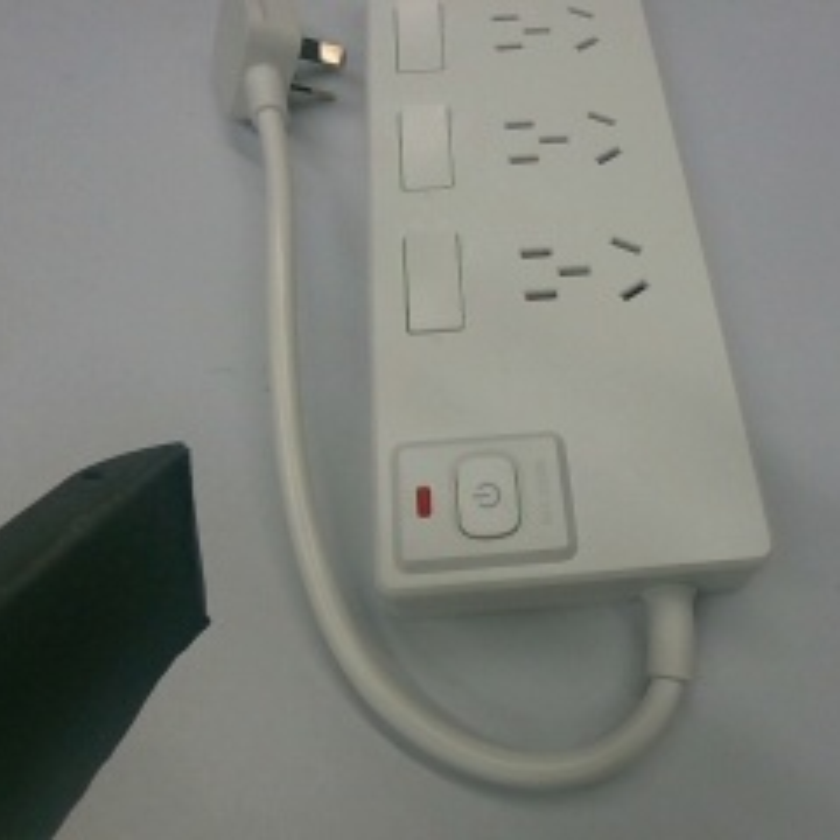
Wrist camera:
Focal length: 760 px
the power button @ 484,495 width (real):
1.3 cm
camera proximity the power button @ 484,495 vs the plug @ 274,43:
The power button
